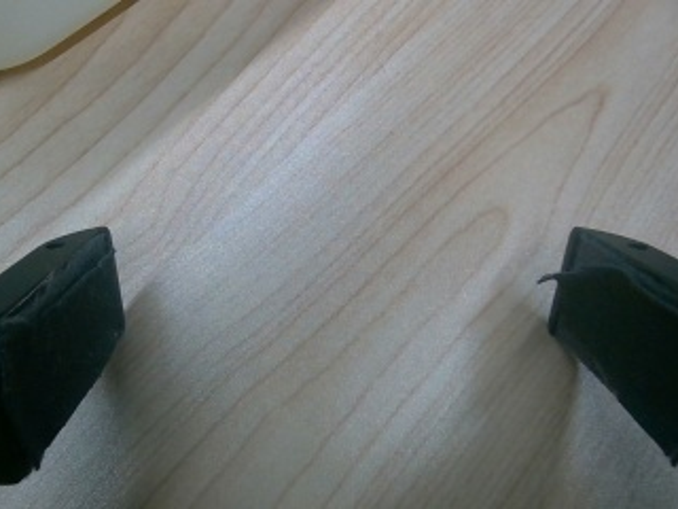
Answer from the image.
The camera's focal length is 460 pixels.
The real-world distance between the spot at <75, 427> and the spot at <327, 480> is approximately 5 cm.
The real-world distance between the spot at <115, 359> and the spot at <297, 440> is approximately 4 cm.
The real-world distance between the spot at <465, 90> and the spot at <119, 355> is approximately 11 cm.
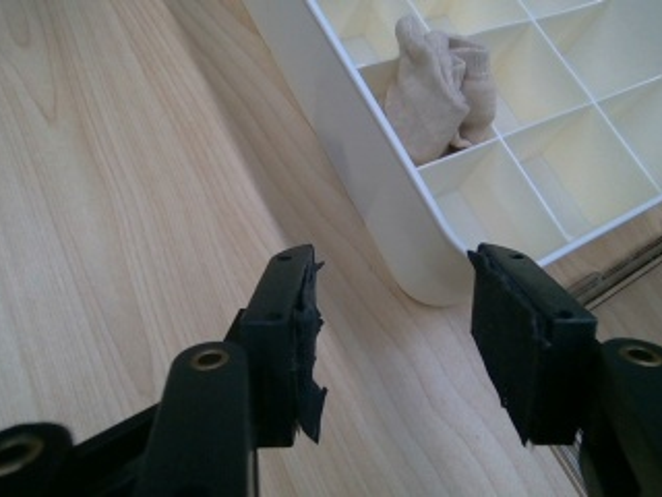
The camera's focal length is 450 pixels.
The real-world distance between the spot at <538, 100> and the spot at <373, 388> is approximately 18 cm.
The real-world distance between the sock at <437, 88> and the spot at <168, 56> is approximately 15 cm.
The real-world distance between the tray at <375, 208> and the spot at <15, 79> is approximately 19 cm.
